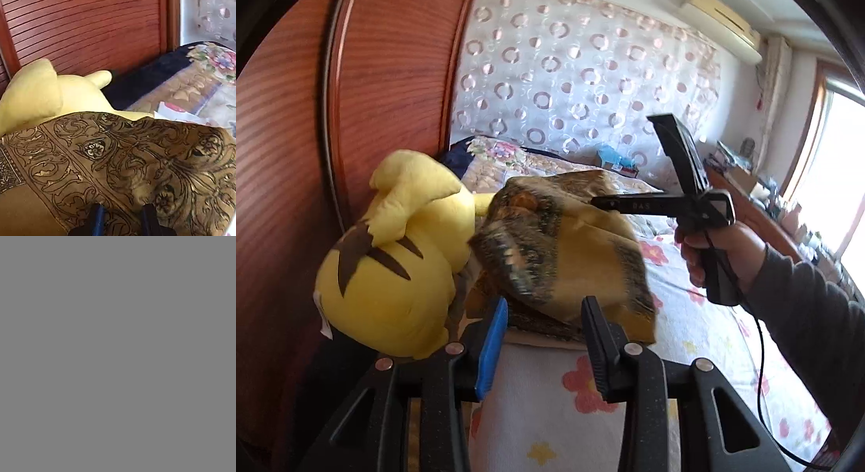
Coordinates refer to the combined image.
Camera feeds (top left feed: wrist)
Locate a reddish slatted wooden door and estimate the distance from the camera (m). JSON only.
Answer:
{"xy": [18, 6], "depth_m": 0.536}

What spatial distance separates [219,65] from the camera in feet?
3.069

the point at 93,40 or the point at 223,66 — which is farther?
the point at 223,66

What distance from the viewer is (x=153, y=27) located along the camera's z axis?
0.968 m

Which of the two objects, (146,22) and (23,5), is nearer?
(23,5)

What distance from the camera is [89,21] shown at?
73.3cm

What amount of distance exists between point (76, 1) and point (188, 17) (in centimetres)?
152.5

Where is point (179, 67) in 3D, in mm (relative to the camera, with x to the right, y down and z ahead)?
(265, -228, 912)

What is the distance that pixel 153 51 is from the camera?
3.399 ft

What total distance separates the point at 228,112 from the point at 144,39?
51.0 cm

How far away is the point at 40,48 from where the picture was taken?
25.54 inches

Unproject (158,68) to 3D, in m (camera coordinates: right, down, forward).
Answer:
(0.167, -0.216, 0.909)

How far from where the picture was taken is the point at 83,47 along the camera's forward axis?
2.506 ft

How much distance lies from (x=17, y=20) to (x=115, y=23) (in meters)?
0.390

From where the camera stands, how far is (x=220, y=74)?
34.71 inches

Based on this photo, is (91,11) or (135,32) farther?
(135,32)

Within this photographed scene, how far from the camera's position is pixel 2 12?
511mm

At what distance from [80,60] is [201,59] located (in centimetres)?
57.9
